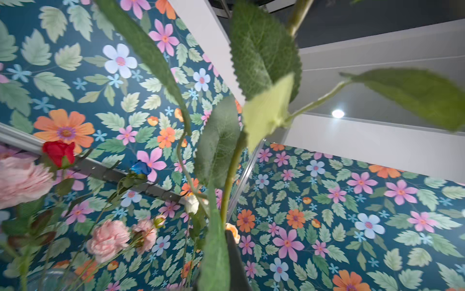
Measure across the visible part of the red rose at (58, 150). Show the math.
Real span ≈ 5.5 cm
Edge pixels: (58, 140), (58, 167)
Apparent span = 167 − 140 = 27 px
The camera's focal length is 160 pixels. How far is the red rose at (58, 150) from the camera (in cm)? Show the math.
Depth = focal length × real span ÷ apparent span = 160 × 5.5 ÷ 27 = 32.6 cm
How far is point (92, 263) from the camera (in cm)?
56.1
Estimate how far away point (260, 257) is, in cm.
83.2
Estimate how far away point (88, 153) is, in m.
0.44
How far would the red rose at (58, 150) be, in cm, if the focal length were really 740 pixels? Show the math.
Depth = focal length × real span ÷ apparent span = 740 × 5.5 ÷ 27 = 150.7 cm
